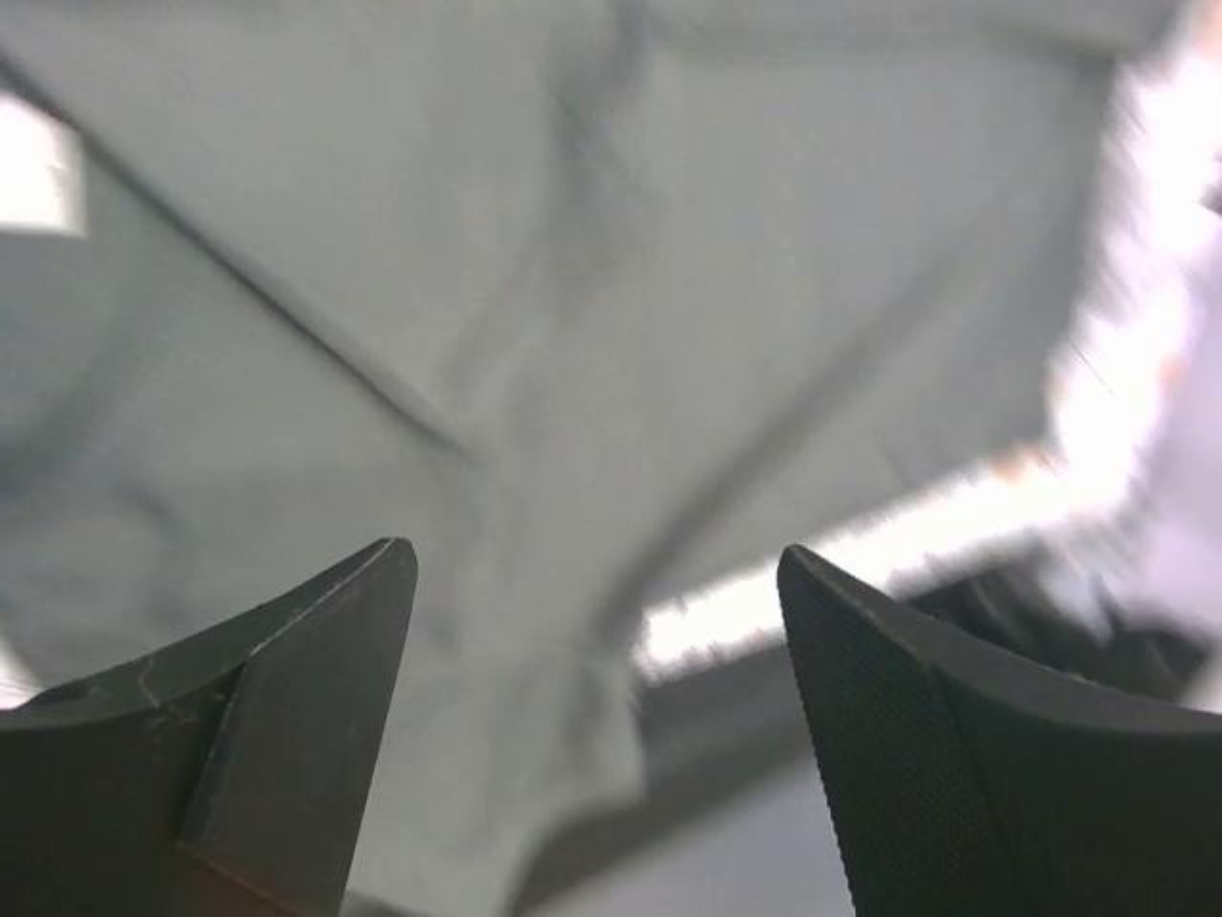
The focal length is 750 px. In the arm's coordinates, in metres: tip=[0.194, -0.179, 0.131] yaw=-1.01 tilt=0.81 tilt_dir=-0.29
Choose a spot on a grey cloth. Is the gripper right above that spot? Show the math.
Grey cloth: pixel (592, 300)
Spot straight below the gripper: (364, 414)
Gap right in the picture ≈ 0.088 m
Gap up in the picture ≈ 0.027 m
Picture right, in the arm's axes = (cos(yaw), sin(yaw)) = (cos(-1.01), sin(-1.01)) = (0.532, -0.847)
Picture up, in the arm's axes = (-sin(yaw), cos(yaw)) = (0.847, 0.532)
Move = gap right · picture right + gap up · picture up = 0.088 · (0.532, -0.847) + 0.027 · (0.847, 0.532) = (0.070, -0.060) m
Target = tip + move = (0.194, -0.179) + (0.070, -0.060) = (0.264, -0.239) m
Distance to move = √(0.070² + (-0.060)²) = 0.092 m
Lined up (within 0.02 m)? 0.092 ≥ 0.02, so no
